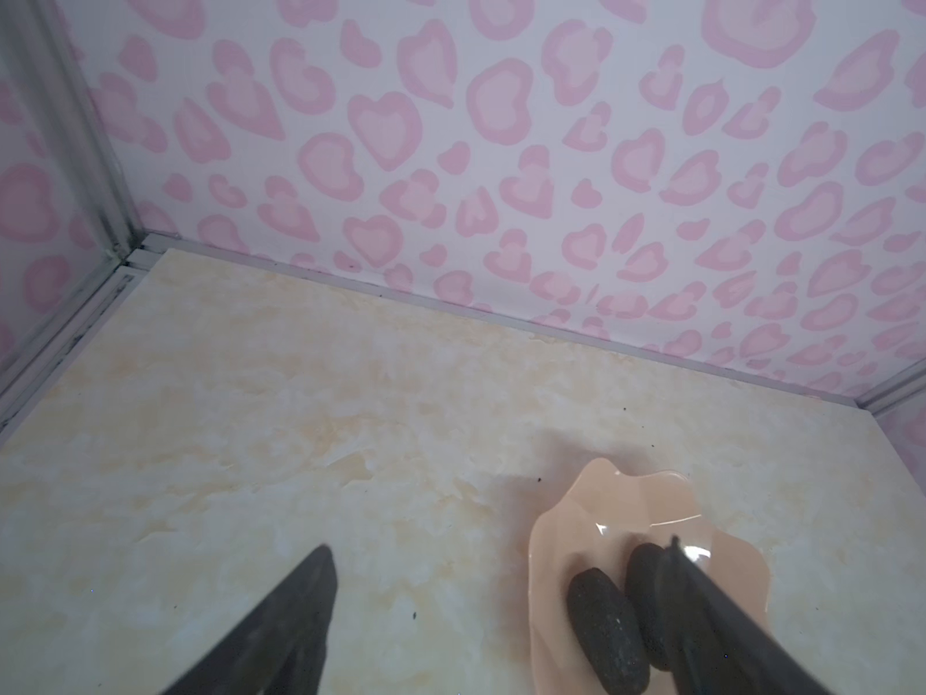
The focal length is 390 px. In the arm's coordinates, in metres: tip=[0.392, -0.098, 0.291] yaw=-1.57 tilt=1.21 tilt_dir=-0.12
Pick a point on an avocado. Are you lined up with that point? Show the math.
Avocado: pixel (602, 614)
Going straight down, the gripper lands at: (378, 674)
Offset right in the picture ≈ 0.163 m
Offset up in the picture ≈ 0.034 m
Picture right, in the arm's axes = (cos(yaw), sin(yaw)) = (cos(-1.57), sin(-1.57)) = (0.001, -1.000)
Picture up, in the arm's axes = (-sin(yaw), cos(yaw)) = (1.000, 0.001)
Move = offset right × picture right + offset up × picture up = 0.163 × (0.001, -1.000) + 0.034 × (1.000, 0.001) = (0.034, -0.163) m
New position = tip + move = (0.392, -0.098) + (0.034, -0.163) = (0.426, -0.261) m
Length of the move = √(0.034² + (-0.163)²) = 0.167 m
Lined up (within 0.02 m)? 0.167 ≥ 0.02, so no
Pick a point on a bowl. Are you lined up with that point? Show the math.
Bowl: pixel (617, 510)
Going straight down, the gripper lands at: (378, 674)
Offset right in the picture ≈ 0.212 m
Offset up in the picture ≈ 0.123 m
Picture right, in the arm's axes = (cos(yaw), sin(yaw)) = (cos(-1.57), sin(-1.57)) = (0.001, -1.000)
Picture up, in the arm's axes = (-sin(yaw), cos(yaw)) = (1.000, 0.001)
Move = offset right × picture right + offset up × picture up = 0.212 × (0.001, -1.000) + 0.123 × (1.000, 0.001) = (0.123, -0.212) m
New position = tip + move = (0.392, -0.098) + (0.123, -0.212) = (0.515, -0.310) m
Length of the move = √(0.123² + (-0.212)²) = 0.245 m
Lined up (within 0.02 m)? 0.245 ≥ 0.02, so no
